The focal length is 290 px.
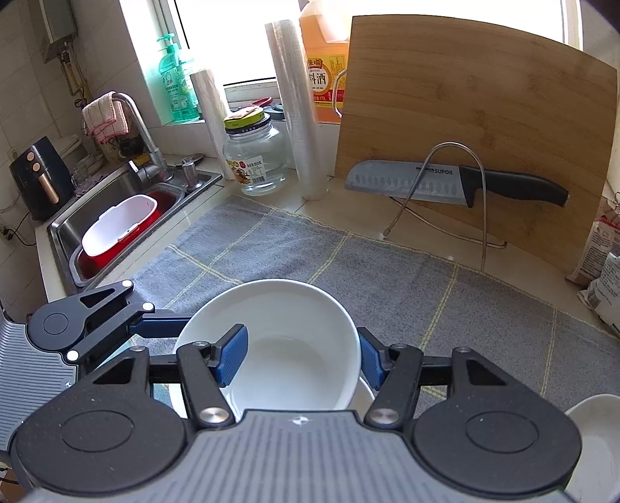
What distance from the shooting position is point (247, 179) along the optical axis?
49.0 cm

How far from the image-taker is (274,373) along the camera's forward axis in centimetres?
15.2

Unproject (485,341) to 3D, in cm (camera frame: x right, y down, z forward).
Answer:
(19.0, 7.8, 24.4)

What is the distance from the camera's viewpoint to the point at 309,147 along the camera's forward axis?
0.405m

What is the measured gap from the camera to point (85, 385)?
53mm

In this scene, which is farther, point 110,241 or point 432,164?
point 110,241

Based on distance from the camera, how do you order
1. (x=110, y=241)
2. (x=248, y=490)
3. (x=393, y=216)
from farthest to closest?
(x=110, y=241) > (x=393, y=216) > (x=248, y=490)

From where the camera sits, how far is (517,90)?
193 millimetres

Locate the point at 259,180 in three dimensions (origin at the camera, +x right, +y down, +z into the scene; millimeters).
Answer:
(-71, -147, 489)

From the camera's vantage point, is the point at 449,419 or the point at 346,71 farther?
the point at 346,71

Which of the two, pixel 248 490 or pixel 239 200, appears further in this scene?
pixel 239 200

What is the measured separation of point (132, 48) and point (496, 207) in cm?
94.5

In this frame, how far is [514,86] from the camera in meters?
0.192

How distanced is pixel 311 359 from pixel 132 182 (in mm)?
1028

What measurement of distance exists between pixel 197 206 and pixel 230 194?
0.071m

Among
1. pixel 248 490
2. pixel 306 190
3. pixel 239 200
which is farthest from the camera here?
pixel 239 200

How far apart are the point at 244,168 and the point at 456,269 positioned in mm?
365

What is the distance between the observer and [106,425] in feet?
0.137

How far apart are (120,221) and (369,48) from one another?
649 millimetres

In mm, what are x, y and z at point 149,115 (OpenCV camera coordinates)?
(-476, -473, 740)

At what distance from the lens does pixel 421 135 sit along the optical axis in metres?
0.293

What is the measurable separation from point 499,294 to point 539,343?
0.078 metres

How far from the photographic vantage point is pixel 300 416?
0.053 m
